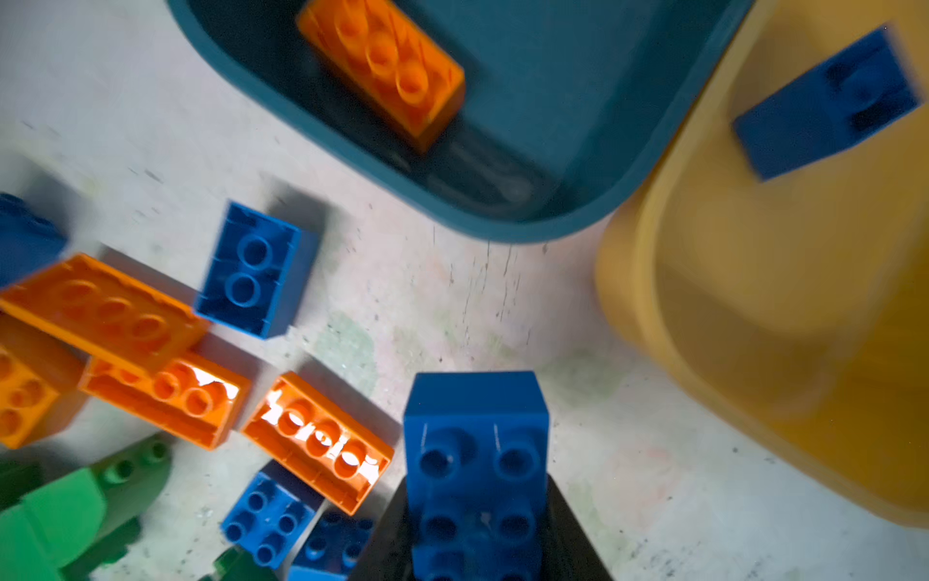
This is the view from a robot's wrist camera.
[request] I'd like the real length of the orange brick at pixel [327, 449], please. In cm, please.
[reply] around 6.5 centimeters
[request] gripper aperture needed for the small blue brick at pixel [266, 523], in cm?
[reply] I'd estimate 3.1 centimeters.
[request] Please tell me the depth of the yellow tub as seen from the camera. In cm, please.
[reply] Depth: 16.6 centimeters.
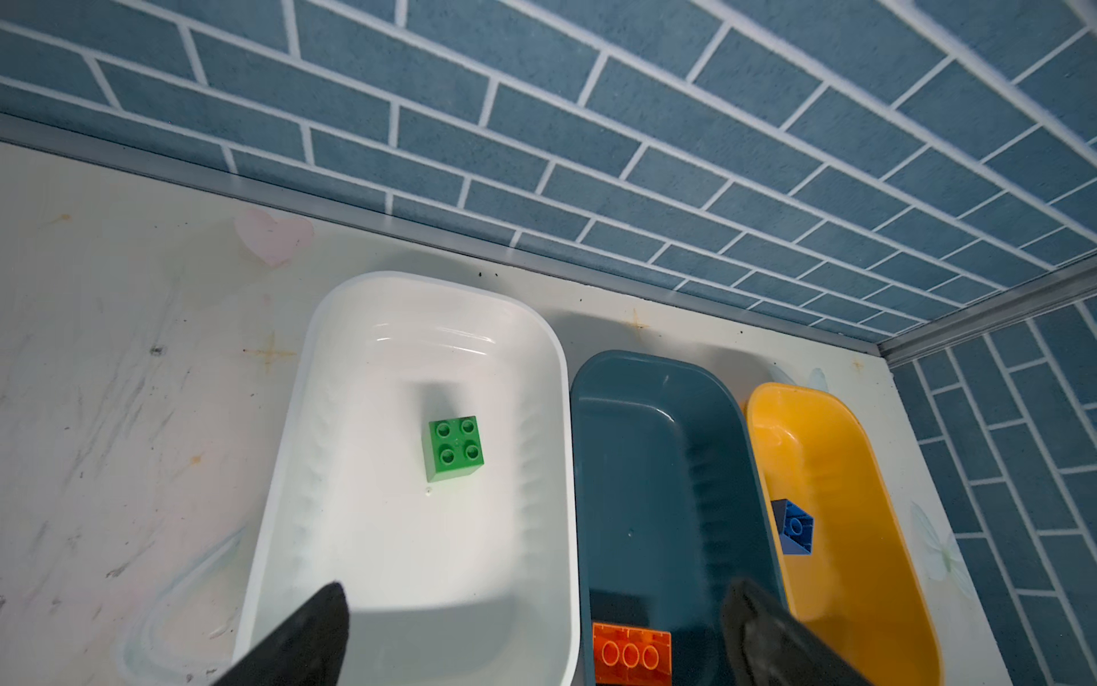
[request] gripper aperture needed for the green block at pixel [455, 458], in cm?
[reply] I'd estimate 3.1 centimeters.
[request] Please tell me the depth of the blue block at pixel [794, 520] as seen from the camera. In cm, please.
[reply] Depth: 33.4 centimeters.
